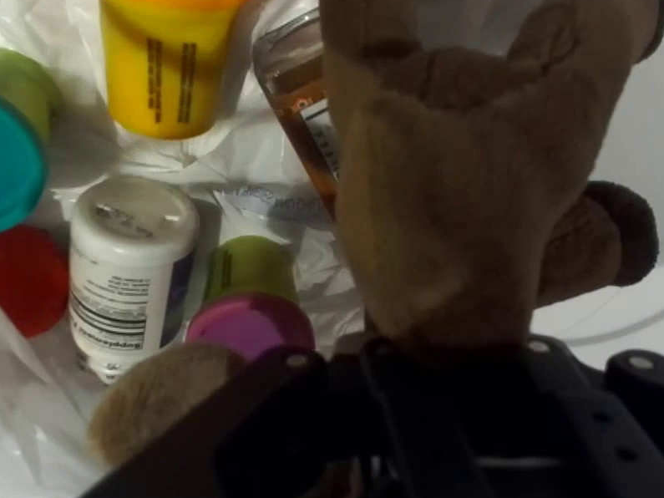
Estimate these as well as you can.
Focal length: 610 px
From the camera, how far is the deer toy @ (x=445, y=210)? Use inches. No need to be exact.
5in
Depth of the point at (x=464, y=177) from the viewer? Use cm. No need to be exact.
12cm
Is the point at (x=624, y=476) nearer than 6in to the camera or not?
yes
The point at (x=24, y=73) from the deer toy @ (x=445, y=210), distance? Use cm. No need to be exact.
17cm
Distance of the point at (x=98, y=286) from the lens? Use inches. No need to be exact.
9in
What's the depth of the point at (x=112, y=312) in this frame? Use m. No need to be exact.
0.23m
